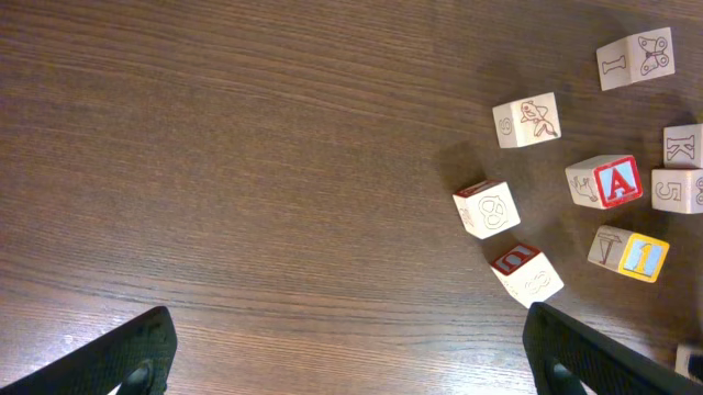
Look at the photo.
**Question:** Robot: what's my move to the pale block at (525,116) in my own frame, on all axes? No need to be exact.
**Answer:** right: 113 millimeters, up: 18 millimeters, forward: 162 millimeters

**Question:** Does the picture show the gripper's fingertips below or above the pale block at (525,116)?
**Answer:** below

